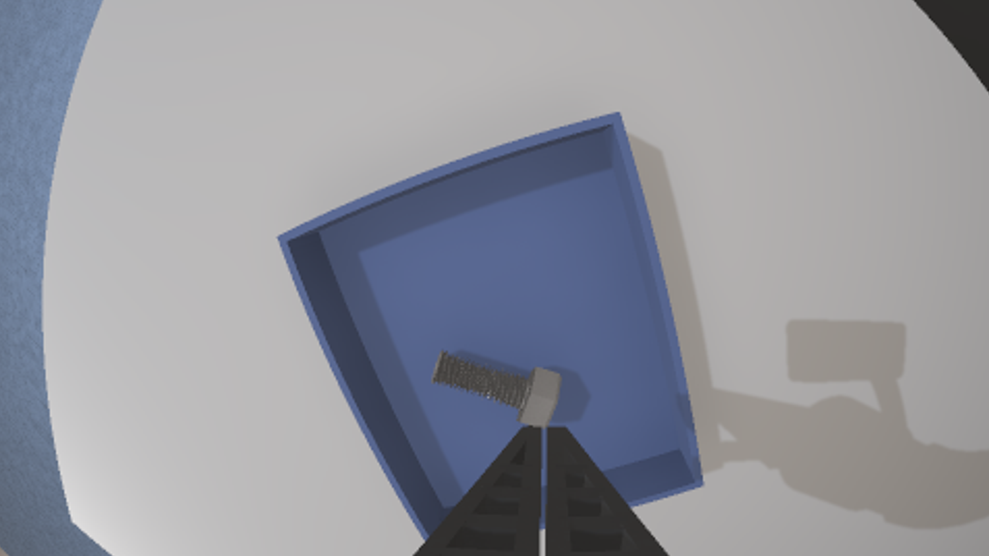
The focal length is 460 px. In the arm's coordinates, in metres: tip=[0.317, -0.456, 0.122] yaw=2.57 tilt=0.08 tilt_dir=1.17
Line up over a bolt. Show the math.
Bolt: at (502, 386)
Where the gripper would land: (543, 310)
Error right in the picture ≈ -0.017 m
Error up in the picture ≈ -0.030 m
Picture right, in the arm's axes = (cos(yaw), sin(yaw)) = (cos(2.57), sin(2.57)) = (-0.841, 0.541)
Picture up, in the arm's axes = (-sin(yaw), cos(yaw)) = (-0.541, -0.841)
Move = error right · picture right + error up · picture up = -0.017 · (-0.841, 0.541) + (-0.030) · (-0.541, -0.841) = (0.031, 0.016) m
Goal = tip + move = (0.317, -0.456) + (0.031, 0.016) = (0.348, -0.440) m
Distance to move = √(0.031² + 0.016²) = 0.035 m
Lined up before moving (within 0.02 m)? 0.035 ≥ 0.02, so no
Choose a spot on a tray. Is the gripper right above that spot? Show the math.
Tray: at (504, 303)
Where the gripper would land: (543, 310)
Error right in the picture ≈ -0.016 m
Error up in the picture ≈ 0.003 m
Picture right, in the arm's axes = (cos(yaw), sin(yaw)) = (cos(2.57), sin(2.57)) = (-0.841, 0.541)
Picture up, in the arm's axes = (-sin(yaw), cos(yaw)) = (-0.541, -0.841)
Move = error right · picture right + error up · picture up = -0.016 · (-0.841, 0.541) + 0.003 · (-0.541, -0.841) = (0.012, -0.011) m
Goal = tip + move = (0.317, -0.456) + (0.012, -0.011) = (0.329, -0.467) m
Distance to move = √(0.012² + (-0.011)²) = 0.016 m
Lined up (within 0.02 m)? 0.016 < 0.02, so yes
